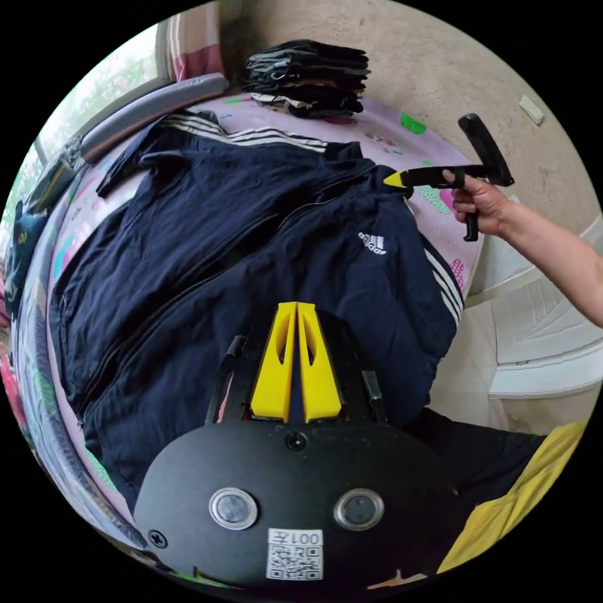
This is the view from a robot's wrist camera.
[request] what depth is pixel [291, 277] at
Use a full sentence.
[reply] Pixel [291, 277] appears at a camera distance of 19.8 centimetres.
[request] What depth does the camera see pixel [157, 266] at? Use a full sentence.
[reply] Measured from the camera, pixel [157, 266] is 18.9 centimetres away.
[request] Does pixel [323, 386] or pixel [376, 258] sit farther from the camera? Use a full sentence.
[reply] Between pixel [323, 386] and pixel [376, 258], the greater distance from the camera belongs to pixel [376, 258].
[request] What is the Euclidean distance between pixel [157, 266] and pixel [323, 386]? Use a full sentence.
[reply] The distance of pixel [157, 266] from pixel [323, 386] is about 25.8 centimetres.
[request] Guess how far pixel [274, 214] is from the lens. Use a full sentence.
[reply] The camera is separated from pixel [274, 214] by 21.9 centimetres.
